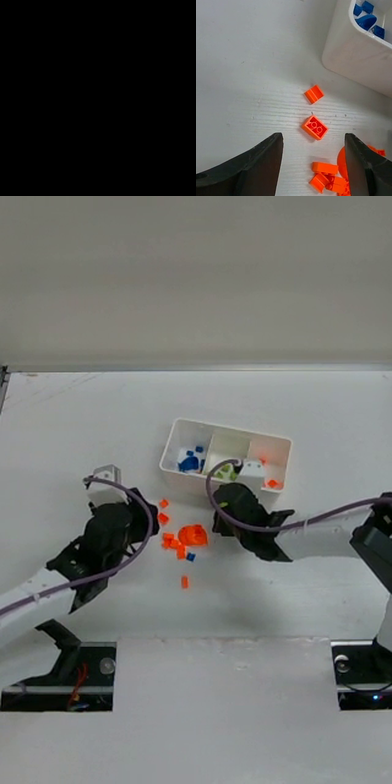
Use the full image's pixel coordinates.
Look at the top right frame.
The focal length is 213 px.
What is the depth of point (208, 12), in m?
0.220
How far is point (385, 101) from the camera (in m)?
0.291
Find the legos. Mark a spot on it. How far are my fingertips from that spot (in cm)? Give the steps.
Where the fingertips would meet: pixel (316, 137), depth ≈ 14.9 cm
Legos: pixel (315, 127), depth ≈ 23.1 cm
Forward = object depth − fingertip depth = 23.1 − 14.9 = 8.2 cm
Right of the fingertips ≈ -0.4 cm
Down from the fingertips ≈ -0.2 cm
Straight-line distance = √(forward² + right² + down²) = √(8.2² + (-0.4)² + (-0.2)²) = 8.2 cm
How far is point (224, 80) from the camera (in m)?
0.213
